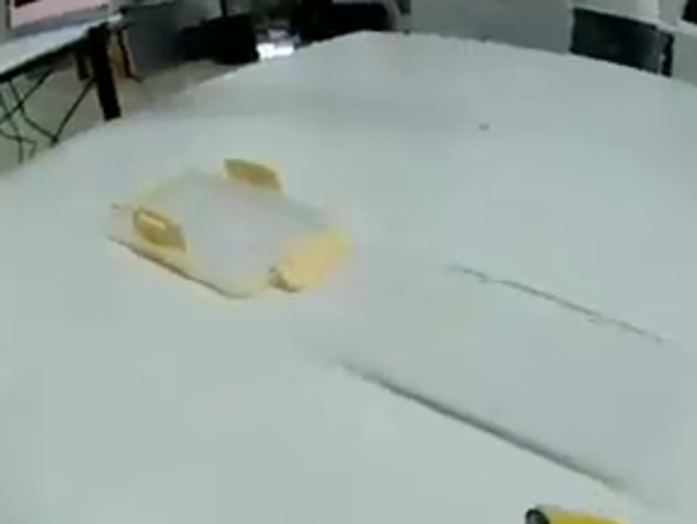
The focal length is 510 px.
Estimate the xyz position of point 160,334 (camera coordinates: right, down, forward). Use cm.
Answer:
(-10.8, 4.2, 27.9)

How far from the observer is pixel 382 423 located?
225mm

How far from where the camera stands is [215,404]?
0.236 meters

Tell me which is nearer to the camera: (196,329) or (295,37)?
(196,329)

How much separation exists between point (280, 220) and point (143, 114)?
0.451 m

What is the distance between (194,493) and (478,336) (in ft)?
0.548

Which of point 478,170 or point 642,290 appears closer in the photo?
point 642,290

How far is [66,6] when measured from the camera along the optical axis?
0.658m

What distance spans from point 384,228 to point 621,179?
25.6 cm

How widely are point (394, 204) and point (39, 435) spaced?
300mm

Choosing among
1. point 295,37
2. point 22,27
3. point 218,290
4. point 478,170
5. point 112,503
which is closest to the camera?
point 112,503

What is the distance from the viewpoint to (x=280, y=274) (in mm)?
314

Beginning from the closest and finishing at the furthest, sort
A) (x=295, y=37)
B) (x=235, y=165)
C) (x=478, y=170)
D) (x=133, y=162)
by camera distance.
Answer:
(x=235, y=165) → (x=478, y=170) → (x=133, y=162) → (x=295, y=37)

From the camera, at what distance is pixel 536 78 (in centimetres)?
77.3

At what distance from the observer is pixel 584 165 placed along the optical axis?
47.0 cm

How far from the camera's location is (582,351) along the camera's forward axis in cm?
25.9

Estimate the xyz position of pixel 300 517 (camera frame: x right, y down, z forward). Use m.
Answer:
(-0.015, 0.101, 0.185)

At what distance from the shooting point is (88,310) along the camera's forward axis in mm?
299

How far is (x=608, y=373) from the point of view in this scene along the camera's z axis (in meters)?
0.244

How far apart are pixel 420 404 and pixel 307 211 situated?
0.204m

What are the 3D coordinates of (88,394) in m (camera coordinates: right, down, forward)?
(-0.136, 0.071, 0.238)

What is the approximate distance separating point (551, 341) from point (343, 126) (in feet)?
1.243
